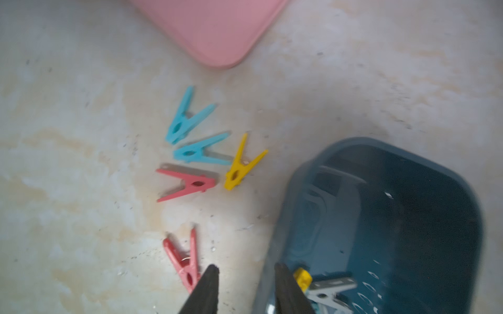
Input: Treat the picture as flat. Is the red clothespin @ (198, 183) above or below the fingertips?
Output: The red clothespin @ (198, 183) appears above the fingertips in the picture.
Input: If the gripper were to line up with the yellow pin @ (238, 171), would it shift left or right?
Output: Going by the photo, left.
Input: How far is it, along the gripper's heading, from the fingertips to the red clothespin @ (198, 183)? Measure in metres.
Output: Something like 0.083 m.
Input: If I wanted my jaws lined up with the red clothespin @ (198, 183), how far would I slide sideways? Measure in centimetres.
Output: I'd say 5.1 cm left.
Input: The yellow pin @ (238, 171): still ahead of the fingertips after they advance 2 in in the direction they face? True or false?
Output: True
